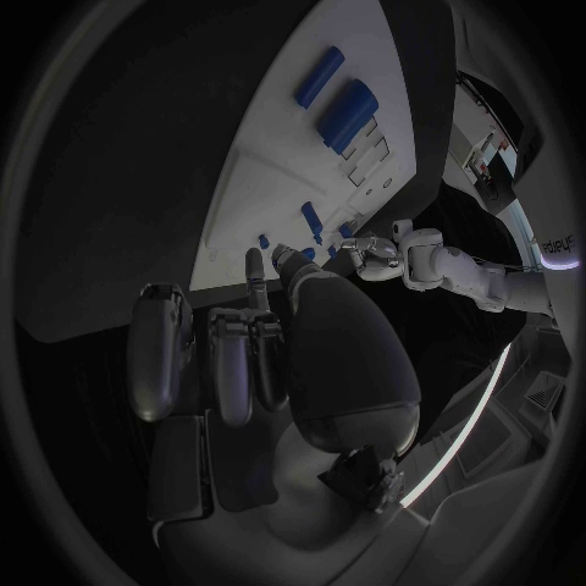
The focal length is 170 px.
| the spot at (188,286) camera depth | 0.26 m |
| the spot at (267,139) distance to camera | 0.13 m |
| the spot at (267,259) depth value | 0.31 m |
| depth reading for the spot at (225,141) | 0.12 m |
